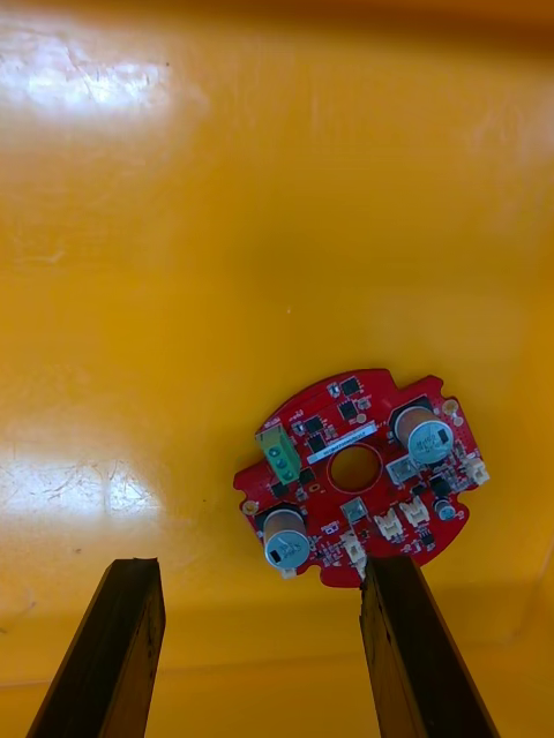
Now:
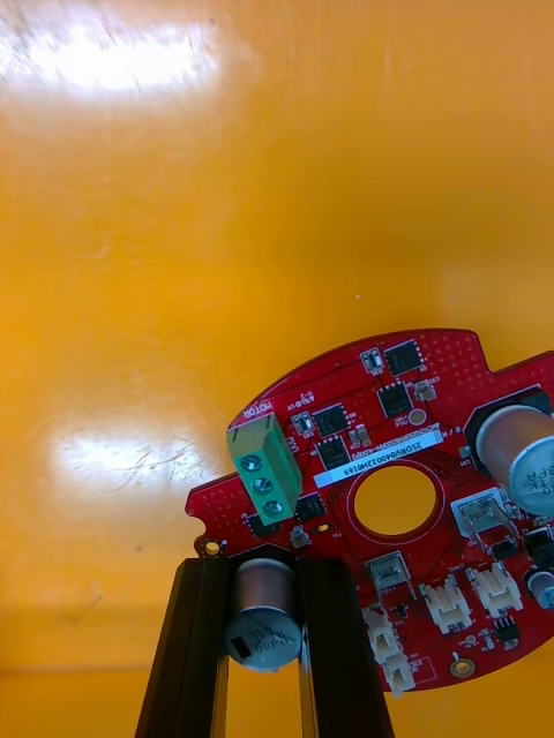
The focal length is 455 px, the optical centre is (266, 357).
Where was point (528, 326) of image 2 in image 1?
[434, 341]
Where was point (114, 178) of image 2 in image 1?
[72, 191]
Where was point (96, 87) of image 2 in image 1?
[59, 109]
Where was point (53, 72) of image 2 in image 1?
[20, 93]
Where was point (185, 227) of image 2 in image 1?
[135, 239]
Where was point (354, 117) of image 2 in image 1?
[287, 153]
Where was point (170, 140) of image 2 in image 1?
[125, 161]
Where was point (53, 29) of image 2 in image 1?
[22, 56]
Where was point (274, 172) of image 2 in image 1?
[217, 195]
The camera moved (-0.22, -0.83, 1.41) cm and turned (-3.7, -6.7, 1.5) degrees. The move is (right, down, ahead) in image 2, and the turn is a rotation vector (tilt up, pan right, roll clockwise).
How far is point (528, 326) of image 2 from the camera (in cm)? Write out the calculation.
Match in image 1: (434, 341)
Lens distortion: small
Without the rotation = (434, 341) rotated by (3.7, 6.7, -1.5) degrees = (498, 304)
Shift in x = 498 - 528 = -30 px
Pixels from centre = 498 - 266 = 232 px
Depth = (focal length · move right - pixels from centre · move ahead) / shift = (455 · (-0.22) - 232 · 1.41) / (-30) = (-100.1 - 327.12) / (-30) = -427.22 / (-30) = 14.2 cm
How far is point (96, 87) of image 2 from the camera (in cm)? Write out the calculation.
Match in image 1: (59, 109)
Lens distortion: small
Without the rotation = (59, 109) rotated by (3.7, 6.7, -1.5) degrees = (107, 87)
Shift in x = 107 - 96 = 11 px
Pixels from centre = 107 - 266 = -159 px
Depth = (focal length · move right - pixels from centre · move ahead) / shift = (455 · (-0.22) - (-159) · 1.41) / 11 = (-100.1 - (-224.19)) / 11 = 124.09 / 11 = 11.3 cm
